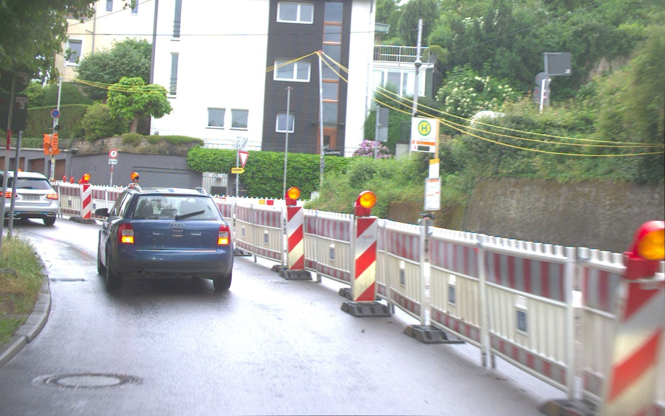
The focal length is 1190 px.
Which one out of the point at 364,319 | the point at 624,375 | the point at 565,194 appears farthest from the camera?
the point at 565,194

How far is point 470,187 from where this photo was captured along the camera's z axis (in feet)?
106

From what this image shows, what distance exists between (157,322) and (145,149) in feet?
136

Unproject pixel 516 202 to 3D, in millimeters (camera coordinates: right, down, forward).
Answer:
(4687, -32, 29887)

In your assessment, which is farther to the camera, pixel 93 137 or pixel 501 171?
pixel 93 137

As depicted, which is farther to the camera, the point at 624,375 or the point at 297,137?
the point at 297,137

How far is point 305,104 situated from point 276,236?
3553 centimetres

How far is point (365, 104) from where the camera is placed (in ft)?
185

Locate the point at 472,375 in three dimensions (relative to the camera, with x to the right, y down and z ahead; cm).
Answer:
(115, 138, 956)

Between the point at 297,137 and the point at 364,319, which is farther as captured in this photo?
the point at 297,137

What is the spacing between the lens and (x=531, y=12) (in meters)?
59.1

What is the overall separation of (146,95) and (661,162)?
33.0 meters

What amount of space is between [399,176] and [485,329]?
87.1 feet

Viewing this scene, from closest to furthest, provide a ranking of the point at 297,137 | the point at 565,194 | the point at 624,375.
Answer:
the point at 624,375, the point at 565,194, the point at 297,137

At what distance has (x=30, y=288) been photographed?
14.3m

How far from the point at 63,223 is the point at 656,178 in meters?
16.2

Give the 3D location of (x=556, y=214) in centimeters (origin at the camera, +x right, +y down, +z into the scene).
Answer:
(534, 25, 2804)

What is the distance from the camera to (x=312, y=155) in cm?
5343

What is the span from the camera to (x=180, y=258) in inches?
602

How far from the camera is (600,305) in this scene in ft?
25.1

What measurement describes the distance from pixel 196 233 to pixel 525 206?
15.6m

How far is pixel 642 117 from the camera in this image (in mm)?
23079

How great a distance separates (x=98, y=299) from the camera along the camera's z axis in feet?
48.5
